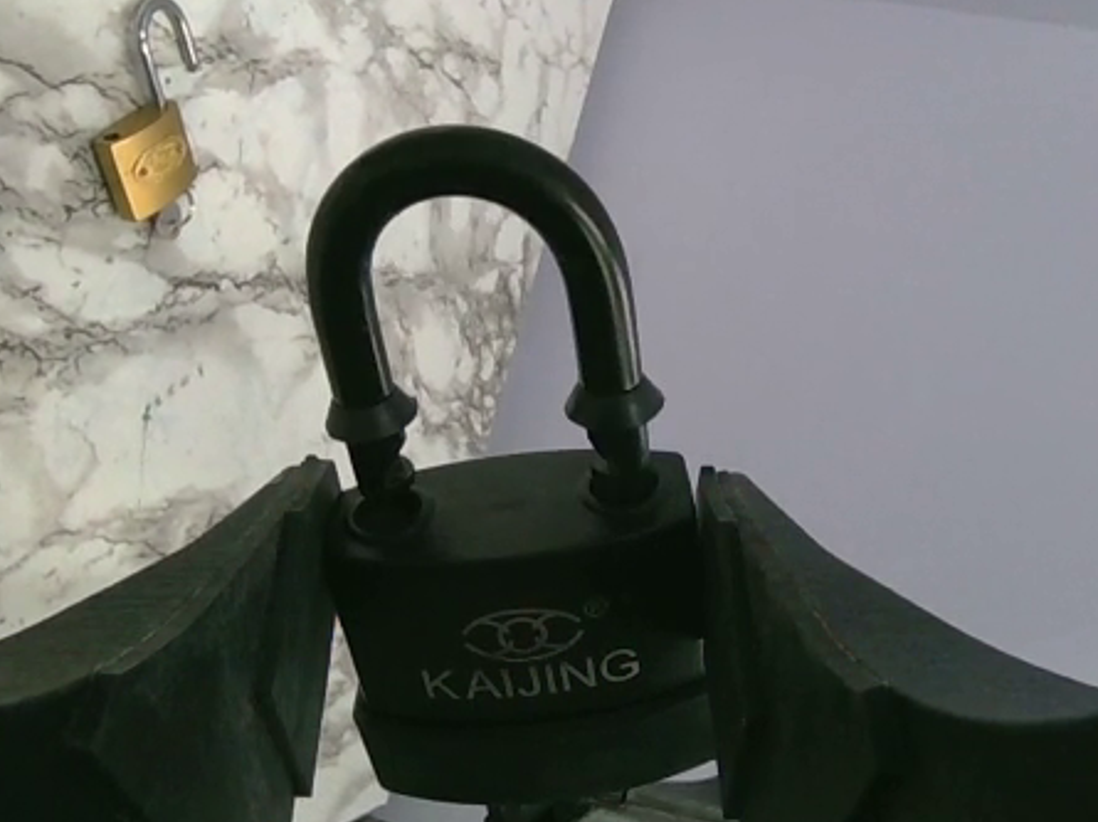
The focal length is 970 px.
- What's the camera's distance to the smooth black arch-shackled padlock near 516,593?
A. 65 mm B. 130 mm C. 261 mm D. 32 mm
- B
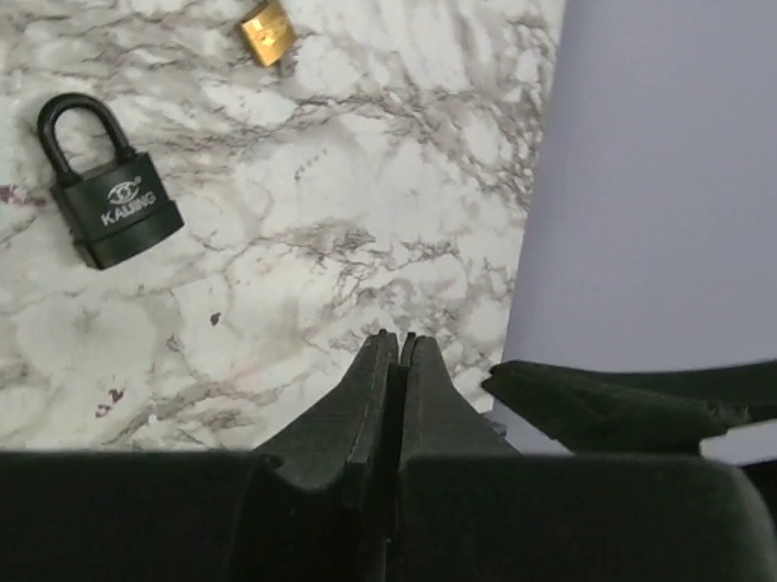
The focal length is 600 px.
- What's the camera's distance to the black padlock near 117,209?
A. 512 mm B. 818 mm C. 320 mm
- C
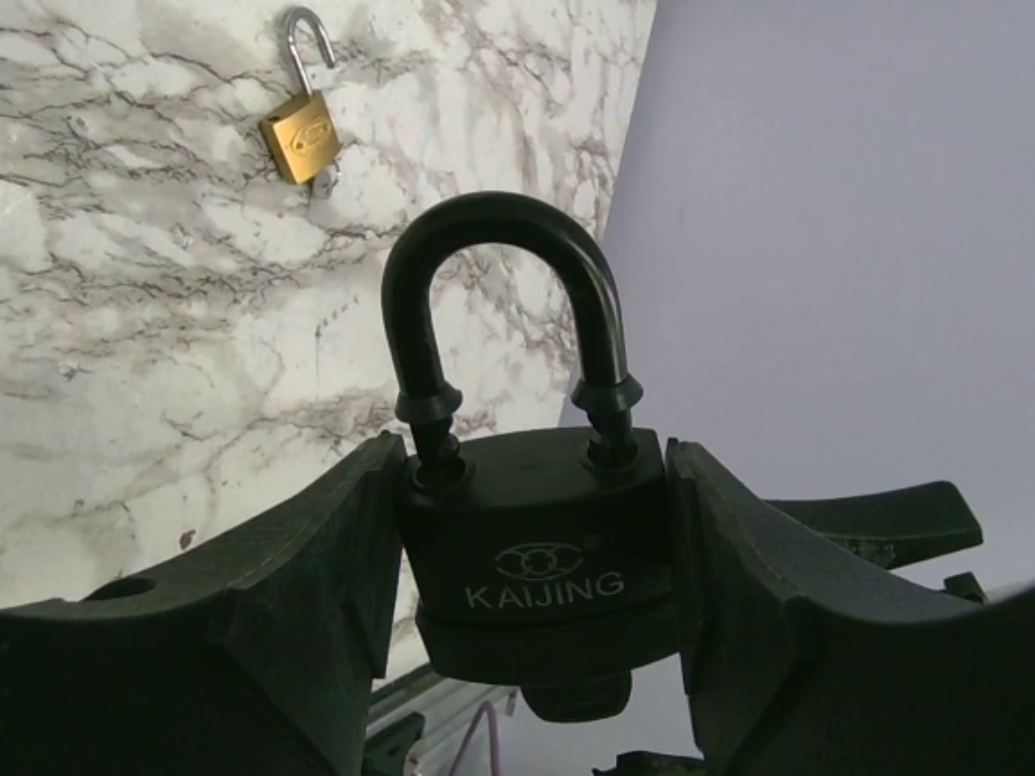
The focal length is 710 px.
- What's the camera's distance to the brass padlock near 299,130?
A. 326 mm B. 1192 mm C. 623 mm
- A
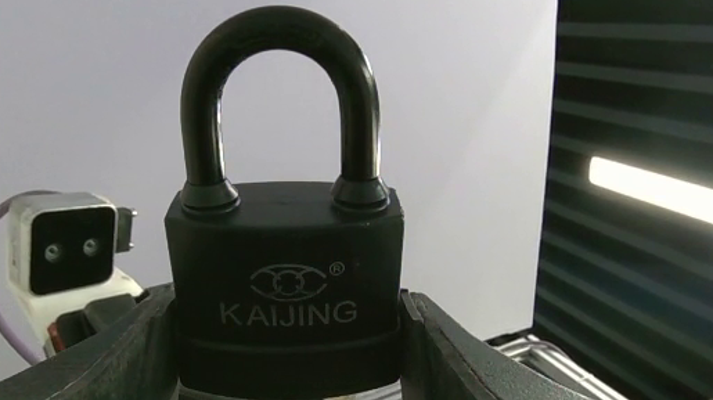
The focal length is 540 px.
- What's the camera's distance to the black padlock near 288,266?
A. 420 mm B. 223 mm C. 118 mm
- C
